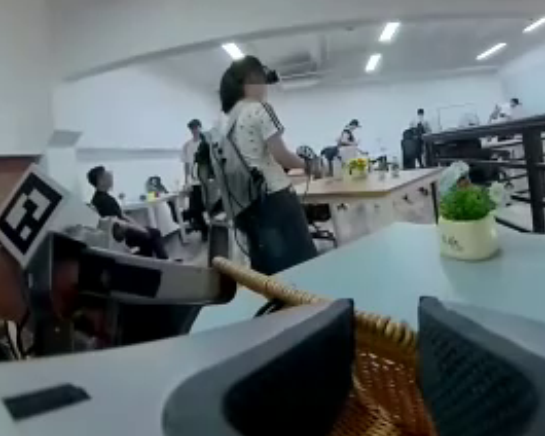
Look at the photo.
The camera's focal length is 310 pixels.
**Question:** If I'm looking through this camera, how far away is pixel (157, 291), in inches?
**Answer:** ~8.7 in.

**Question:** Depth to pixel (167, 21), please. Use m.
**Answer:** ~2.624 m.

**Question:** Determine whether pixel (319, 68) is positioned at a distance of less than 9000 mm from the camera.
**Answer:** Yes.

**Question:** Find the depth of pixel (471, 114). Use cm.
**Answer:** ~435.4 cm.

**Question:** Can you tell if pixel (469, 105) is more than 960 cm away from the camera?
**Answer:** No.

